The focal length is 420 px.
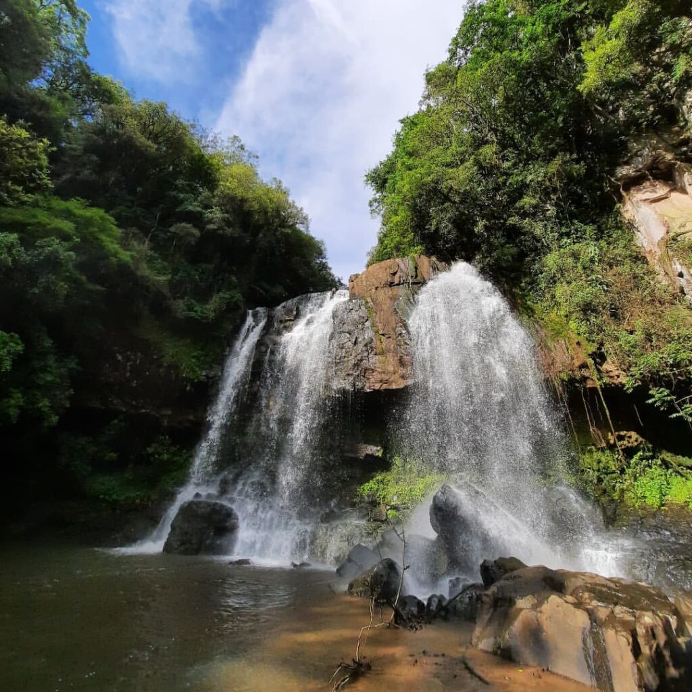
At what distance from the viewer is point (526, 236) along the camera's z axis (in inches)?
520

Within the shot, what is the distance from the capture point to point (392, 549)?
7.98m

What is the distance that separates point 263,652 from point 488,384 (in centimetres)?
850

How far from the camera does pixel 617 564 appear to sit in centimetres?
759

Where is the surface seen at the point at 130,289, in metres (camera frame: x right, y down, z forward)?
(-7.06, -1.85, 13.67)

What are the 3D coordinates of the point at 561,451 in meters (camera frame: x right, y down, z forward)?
(5.42, 2.66, 10.50)

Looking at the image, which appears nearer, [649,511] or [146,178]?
[649,511]

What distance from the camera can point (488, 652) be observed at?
14.3 ft

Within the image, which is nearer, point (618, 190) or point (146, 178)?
point (618, 190)

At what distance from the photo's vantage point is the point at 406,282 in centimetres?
1284

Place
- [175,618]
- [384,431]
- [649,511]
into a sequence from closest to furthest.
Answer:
[175,618] → [649,511] → [384,431]

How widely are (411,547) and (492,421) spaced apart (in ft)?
14.3

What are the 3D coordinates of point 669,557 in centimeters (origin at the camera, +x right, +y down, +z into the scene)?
(597, 390, 772)

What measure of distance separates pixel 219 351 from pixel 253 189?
9.16 m

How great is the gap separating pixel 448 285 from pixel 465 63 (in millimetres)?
10994

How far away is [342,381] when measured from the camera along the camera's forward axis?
1148 centimetres

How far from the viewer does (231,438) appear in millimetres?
13102

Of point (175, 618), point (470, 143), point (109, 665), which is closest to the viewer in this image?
point (109, 665)

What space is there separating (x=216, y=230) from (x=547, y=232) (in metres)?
12.9

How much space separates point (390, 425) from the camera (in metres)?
11.6

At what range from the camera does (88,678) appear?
3.53 meters

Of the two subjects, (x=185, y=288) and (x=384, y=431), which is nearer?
(x=384, y=431)

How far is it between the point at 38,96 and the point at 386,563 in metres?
17.3
